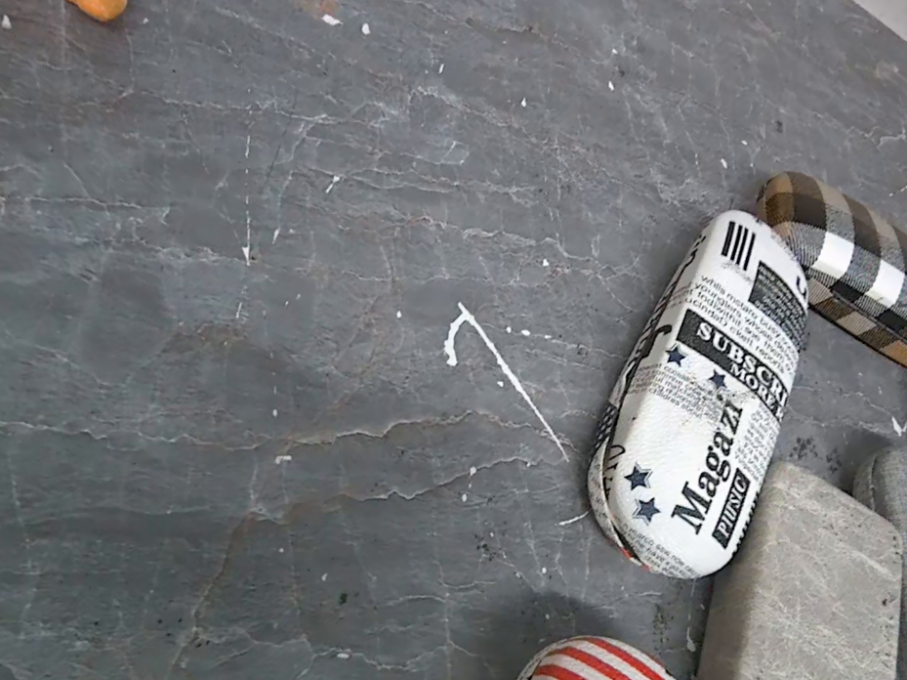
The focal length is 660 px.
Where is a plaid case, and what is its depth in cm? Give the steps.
Position in the image: (882, 288)
Edge pixels: (842, 327), (906, 233)
Apparent size = √((906 - 842)² + (327 - 233)²) = 114 px
True size ≈ 5.5 cm
Distance from the camera = focal length × true size / apparent size = 660 × 5.5 / 114 = 31.8 cm
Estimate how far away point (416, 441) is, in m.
0.227
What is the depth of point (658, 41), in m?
0.361
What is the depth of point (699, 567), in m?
0.235
